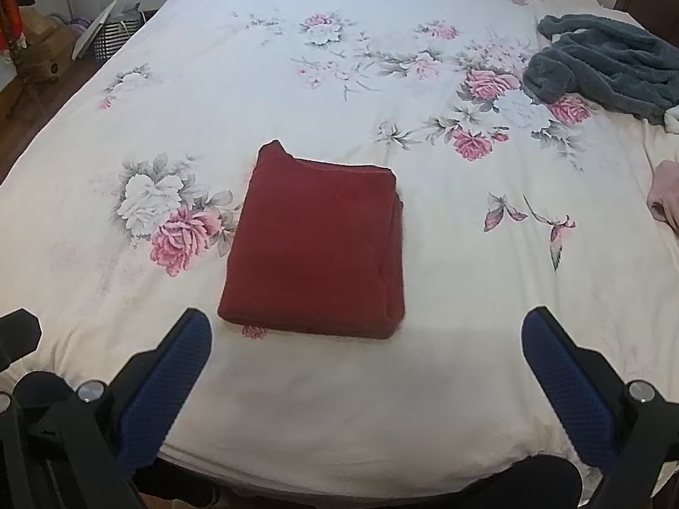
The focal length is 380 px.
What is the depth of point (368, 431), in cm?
41.5
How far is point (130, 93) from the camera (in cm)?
82.4
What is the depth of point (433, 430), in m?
0.415
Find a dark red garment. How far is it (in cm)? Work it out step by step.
Position in the image: (315, 261)
Opposite edges: (237, 229), (401, 259)
Apparent size = sqrt((401 - 237)^2 + (259 - 229)^2) = 167 px
Actual size: about 25.8 cm
Distance = focal length * actual size / apparent size = 380 * 25.8 / 167 = 58.7 cm
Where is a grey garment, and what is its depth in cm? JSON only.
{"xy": [618, 65], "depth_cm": 83.2}
